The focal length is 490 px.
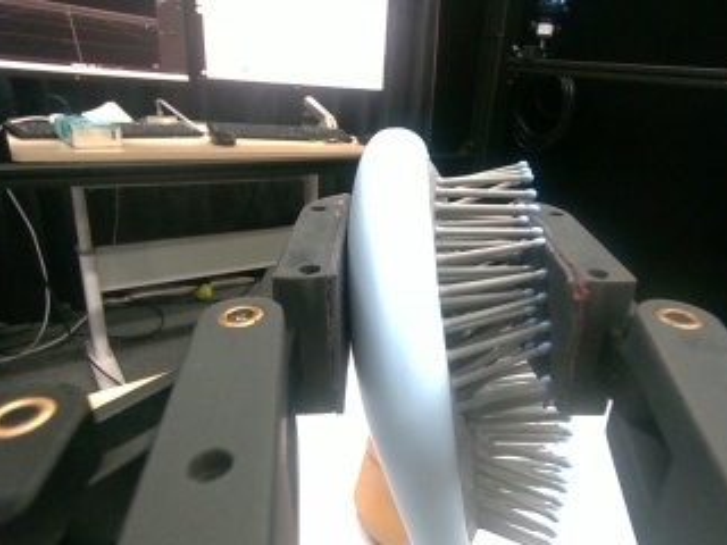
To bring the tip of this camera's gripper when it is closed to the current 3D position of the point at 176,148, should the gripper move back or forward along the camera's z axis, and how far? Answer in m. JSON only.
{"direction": "forward", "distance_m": 1.147}

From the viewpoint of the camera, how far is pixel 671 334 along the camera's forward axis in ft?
0.235

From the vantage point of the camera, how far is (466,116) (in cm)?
155.1

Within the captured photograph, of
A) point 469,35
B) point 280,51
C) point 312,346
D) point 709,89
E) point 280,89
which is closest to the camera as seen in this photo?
point 312,346

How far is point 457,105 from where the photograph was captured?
1.532 metres

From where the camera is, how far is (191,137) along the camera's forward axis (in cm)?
143.8

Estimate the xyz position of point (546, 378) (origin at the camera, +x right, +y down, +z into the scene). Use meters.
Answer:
(0.036, 0.021, 0.094)

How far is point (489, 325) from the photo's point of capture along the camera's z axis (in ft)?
0.318

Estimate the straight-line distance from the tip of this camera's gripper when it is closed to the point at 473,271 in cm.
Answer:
1.2

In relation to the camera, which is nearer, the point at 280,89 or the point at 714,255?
the point at 714,255

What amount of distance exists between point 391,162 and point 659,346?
2.38 inches

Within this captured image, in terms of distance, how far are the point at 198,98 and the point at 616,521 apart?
1.696m

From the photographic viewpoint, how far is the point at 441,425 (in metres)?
0.084

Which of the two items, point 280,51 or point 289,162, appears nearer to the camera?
point 289,162

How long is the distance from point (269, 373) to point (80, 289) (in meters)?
1.755

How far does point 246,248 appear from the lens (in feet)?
6.117

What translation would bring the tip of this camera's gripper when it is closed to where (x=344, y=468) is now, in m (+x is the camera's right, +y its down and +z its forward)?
(-0.029, 0.156, 0.274)

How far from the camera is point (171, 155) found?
116.7cm

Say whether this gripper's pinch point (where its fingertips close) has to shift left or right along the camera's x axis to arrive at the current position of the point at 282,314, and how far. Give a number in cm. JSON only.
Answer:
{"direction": "left", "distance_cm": 2.7}

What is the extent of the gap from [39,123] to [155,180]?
0.436m

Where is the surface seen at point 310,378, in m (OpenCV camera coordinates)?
(-0.009, 0.019, 0.089)

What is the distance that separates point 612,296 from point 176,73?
170.5 cm

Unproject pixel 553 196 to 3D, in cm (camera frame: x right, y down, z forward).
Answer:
(59.1, -23.7, 148.8)

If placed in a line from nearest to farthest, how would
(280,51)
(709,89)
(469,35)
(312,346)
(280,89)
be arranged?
(312,346), (709,89), (469,35), (280,51), (280,89)

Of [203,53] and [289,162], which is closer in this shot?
[289,162]

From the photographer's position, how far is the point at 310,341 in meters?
0.087

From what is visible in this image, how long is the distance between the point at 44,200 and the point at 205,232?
52.3 centimetres
